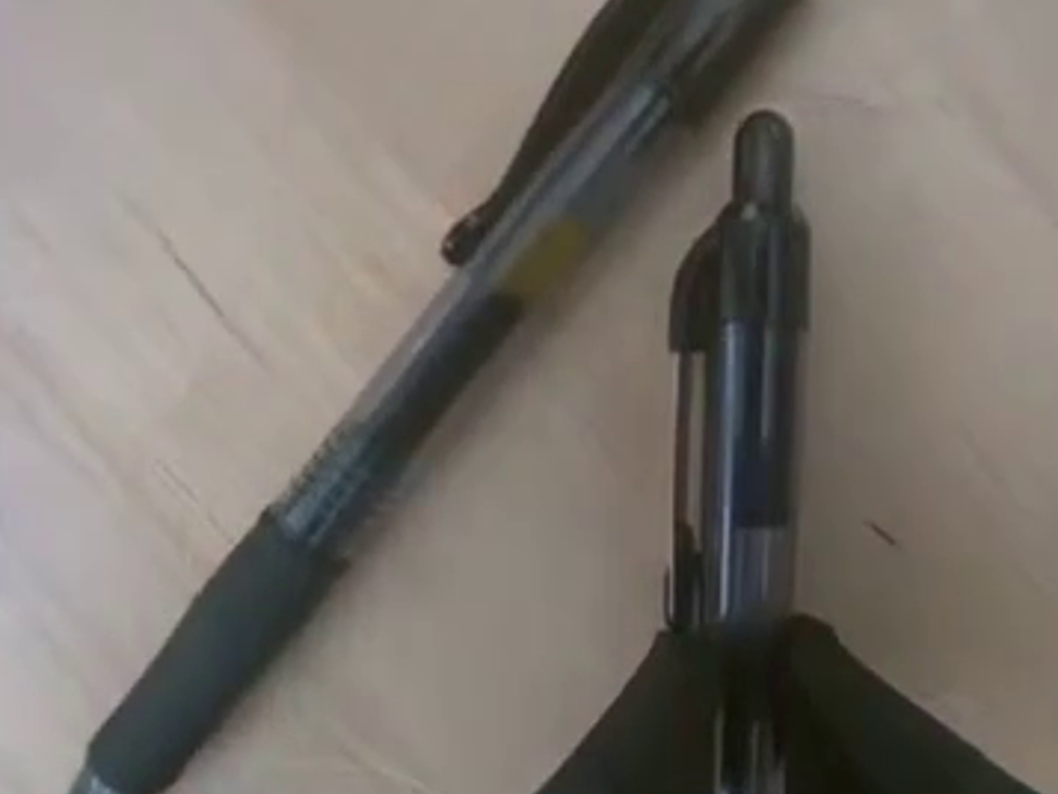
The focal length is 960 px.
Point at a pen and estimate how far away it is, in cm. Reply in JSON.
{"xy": [742, 291], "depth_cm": 7.9}
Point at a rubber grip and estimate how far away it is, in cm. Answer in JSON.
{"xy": [274, 579], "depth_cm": 8.9}
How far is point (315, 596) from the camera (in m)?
0.090
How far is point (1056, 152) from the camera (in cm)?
7.8
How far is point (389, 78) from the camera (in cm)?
8.0
